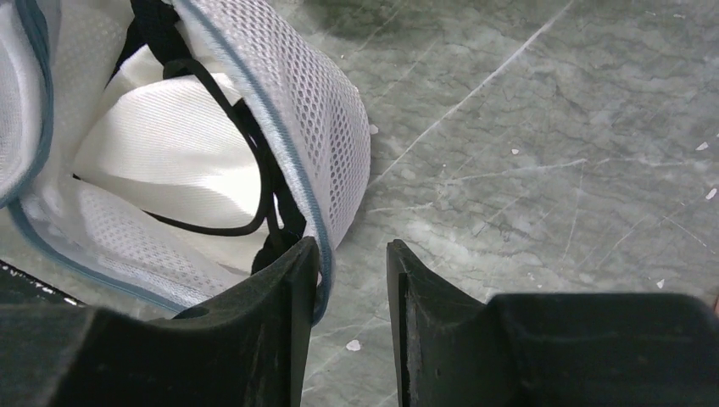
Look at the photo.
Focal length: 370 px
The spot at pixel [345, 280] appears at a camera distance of 270 mm.
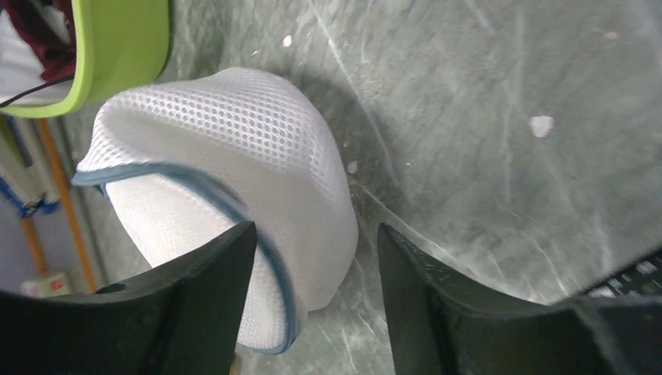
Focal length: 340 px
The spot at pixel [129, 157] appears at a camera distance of 157 mm.
